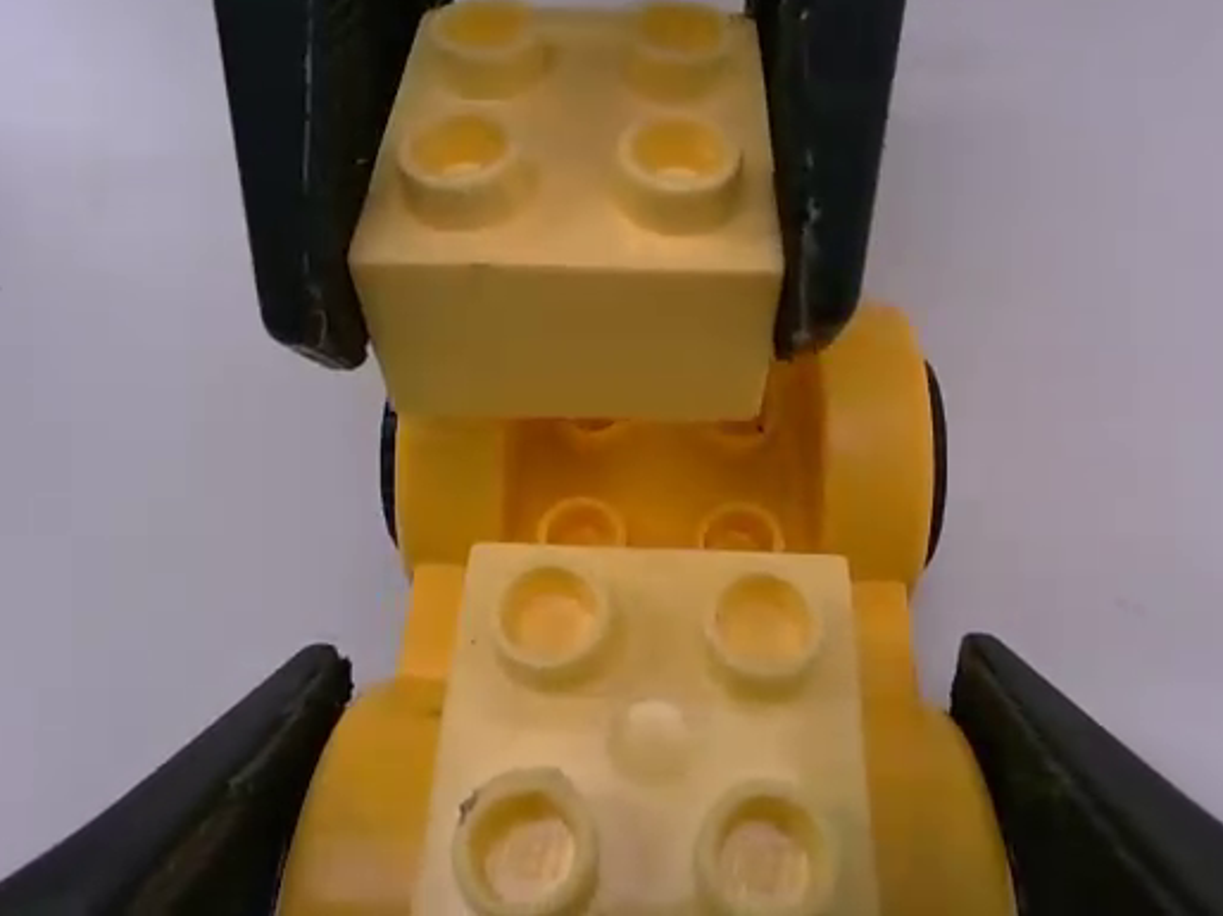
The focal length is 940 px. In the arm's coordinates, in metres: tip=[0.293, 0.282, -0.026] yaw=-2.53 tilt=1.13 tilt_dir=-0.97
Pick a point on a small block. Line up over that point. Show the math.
Small block: at (648, 741)
Spot straight below the gripper: (652, 698)
Gap right in the picture ≈ -0.001 m
Gap up in the picture ≈ -0.012 m
Picture right, in the arm's axes = (cos(yaw), sin(yaw)) = (cos(-2.53), sin(-2.53)) = (-0.819, -0.574)
Picture up, in the arm's axes = (-sin(yaw), cos(yaw)) = (0.574, -0.819)
Move = gap right · picture right + gap up · picture up = -0.001 · (-0.819, -0.574) + (-0.012) · (0.574, -0.819) = (-0.006, 0.010) m
Goal = tip + move = (0.293, 0.282) + (-0.006, 0.010) = (0.287, 0.292) m
Distance to move = √((-0.006)² + 0.010²) = 0.012 m
Already lined up (within 0.02 m)? 0.012 < 0.02, so yes
